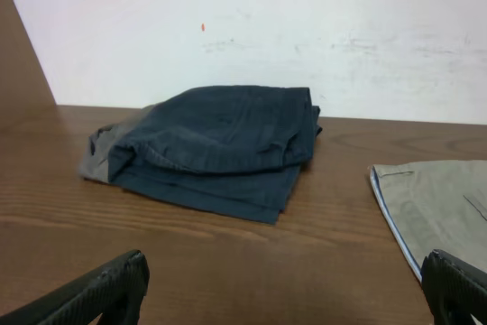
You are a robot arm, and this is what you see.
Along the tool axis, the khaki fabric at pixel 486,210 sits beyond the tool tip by 233 mm.
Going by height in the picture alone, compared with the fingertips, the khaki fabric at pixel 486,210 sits higher.
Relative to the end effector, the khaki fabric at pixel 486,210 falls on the right.
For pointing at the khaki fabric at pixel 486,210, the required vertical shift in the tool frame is down.
